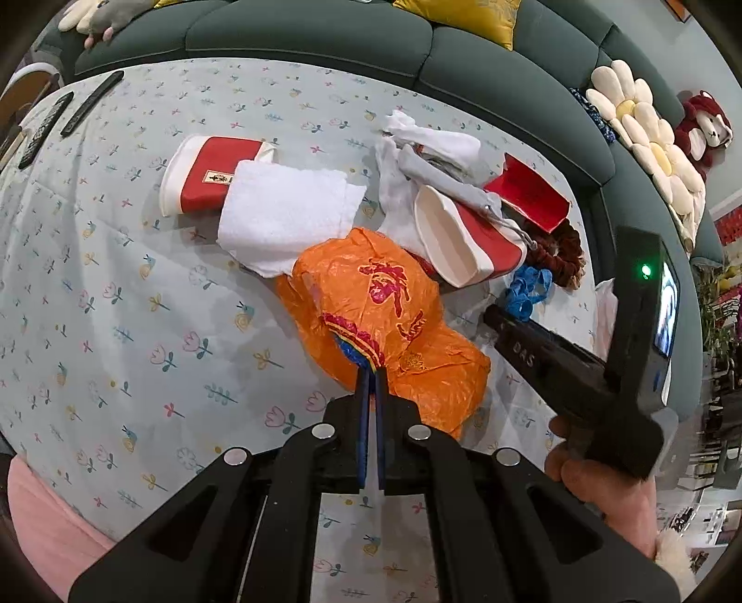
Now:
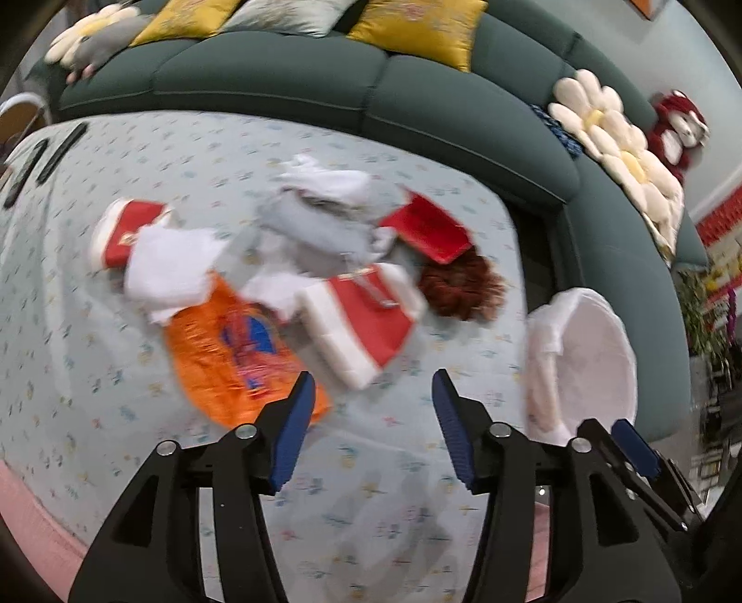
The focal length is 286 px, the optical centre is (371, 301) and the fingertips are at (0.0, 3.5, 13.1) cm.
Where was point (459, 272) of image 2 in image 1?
[553, 241]
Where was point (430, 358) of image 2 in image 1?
[537, 319]
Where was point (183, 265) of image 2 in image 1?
[308, 208]
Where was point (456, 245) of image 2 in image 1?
[557, 216]
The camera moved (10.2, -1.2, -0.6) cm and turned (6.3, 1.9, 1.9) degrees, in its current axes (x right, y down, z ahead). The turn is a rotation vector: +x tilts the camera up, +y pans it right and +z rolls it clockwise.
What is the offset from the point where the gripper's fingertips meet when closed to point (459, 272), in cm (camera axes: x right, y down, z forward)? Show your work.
Same point in image 1: (553, 241)
Lens distortion: too large to triangulate
Estimated depth ≈ 27.4 cm
Right of the camera ≈ 8.7 cm
Down from the camera ≈ -2.9 cm
Offset = (right, down, depth) − fingertips = (8.7, -2.9, 27.4) − (0.0, 3.5, 13.1) = (8.7, -6.4, 14.3) cm
Would closing now pinch that exact spot? no
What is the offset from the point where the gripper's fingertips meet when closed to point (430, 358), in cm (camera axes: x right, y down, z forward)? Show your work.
Same point in image 1: (537, 319)
Lens distortion: too large to triangulate
Estimated depth ≈ 25.8 cm
Right of the camera ≈ 5.4 cm
Down from the camera ≈ 5.3 cm
Offset = (right, down, depth) − fingertips = (5.4, 5.3, 25.8) − (0.0, 3.5, 13.1) = (5.4, 1.8, 12.7) cm
Would closing now pinch that exact spot? no
